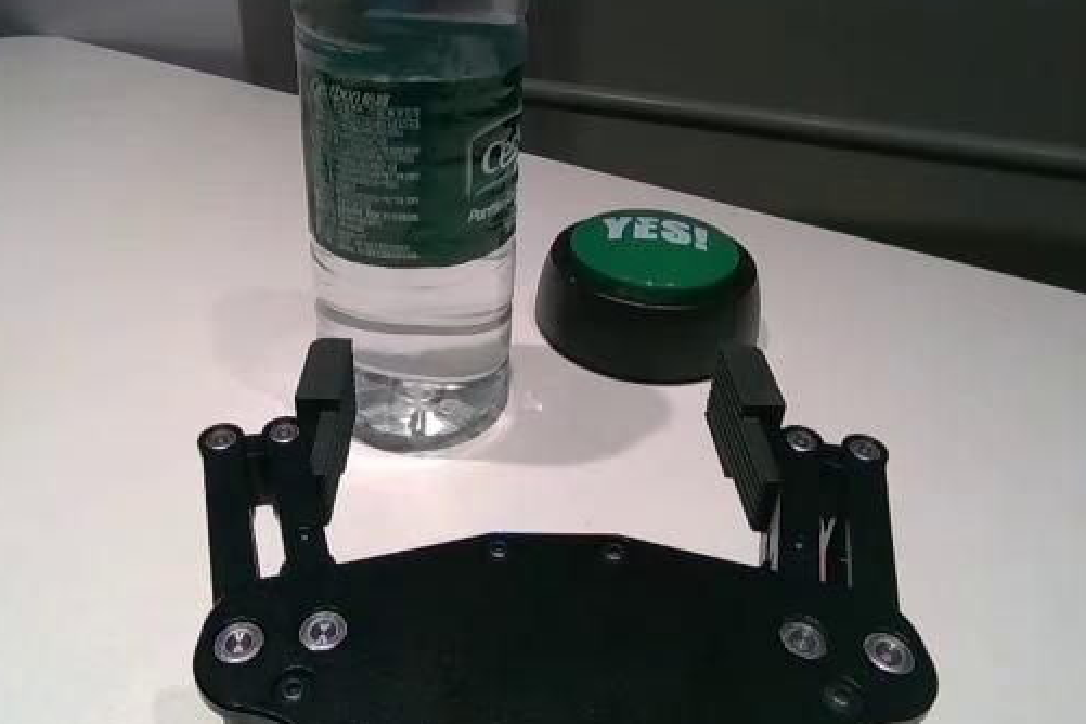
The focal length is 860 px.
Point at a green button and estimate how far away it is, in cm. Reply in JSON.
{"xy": [653, 256], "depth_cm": 32.1}
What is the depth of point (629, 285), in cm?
30.9
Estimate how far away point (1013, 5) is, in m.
0.698
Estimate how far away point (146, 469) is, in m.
0.270
